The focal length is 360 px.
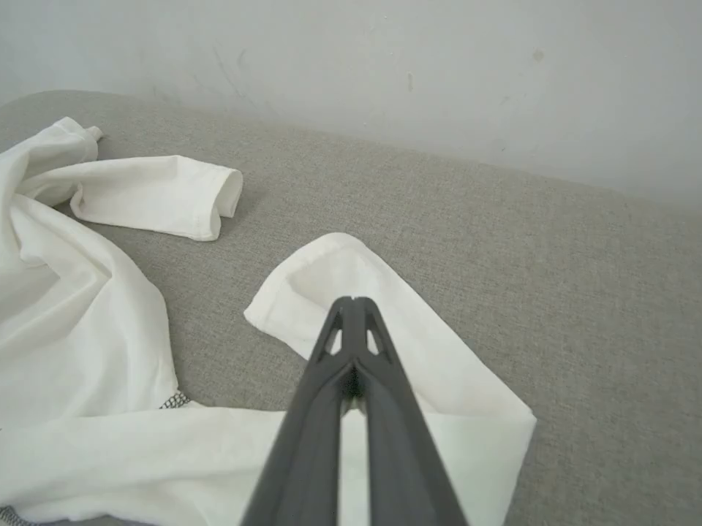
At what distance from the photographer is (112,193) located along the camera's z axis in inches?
11.96

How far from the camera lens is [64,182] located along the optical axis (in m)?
0.297

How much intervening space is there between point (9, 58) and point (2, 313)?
68.2cm

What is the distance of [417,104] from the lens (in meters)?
0.431

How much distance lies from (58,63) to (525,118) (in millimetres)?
743

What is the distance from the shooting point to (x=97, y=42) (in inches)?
20.74

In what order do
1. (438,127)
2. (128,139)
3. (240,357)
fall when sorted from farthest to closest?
(438,127) → (128,139) → (240,357)

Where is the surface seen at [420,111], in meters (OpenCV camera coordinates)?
(0.085, -0.185, 0.438)

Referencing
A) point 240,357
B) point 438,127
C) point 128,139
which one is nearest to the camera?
point 240,357

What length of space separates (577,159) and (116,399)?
491 millimetres

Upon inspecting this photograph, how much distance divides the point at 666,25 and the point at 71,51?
77.8 cm

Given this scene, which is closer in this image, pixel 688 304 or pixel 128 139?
pixel 688 304

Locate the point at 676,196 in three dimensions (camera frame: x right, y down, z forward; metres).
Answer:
(0.379, -0.077, 0.405)

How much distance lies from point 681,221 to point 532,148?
180mm

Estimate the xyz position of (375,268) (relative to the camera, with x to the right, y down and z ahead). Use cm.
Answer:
(1.6, 0.4, 24.3)

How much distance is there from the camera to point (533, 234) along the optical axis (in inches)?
10.86

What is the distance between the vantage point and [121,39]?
508 mm

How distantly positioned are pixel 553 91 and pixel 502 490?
37.3cm

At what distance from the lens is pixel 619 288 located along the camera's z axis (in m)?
0.243

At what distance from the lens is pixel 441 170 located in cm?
33.2

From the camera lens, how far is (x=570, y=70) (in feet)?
1.125

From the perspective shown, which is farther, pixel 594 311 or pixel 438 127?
pixel 438 127

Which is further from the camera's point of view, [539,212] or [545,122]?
[545,122]
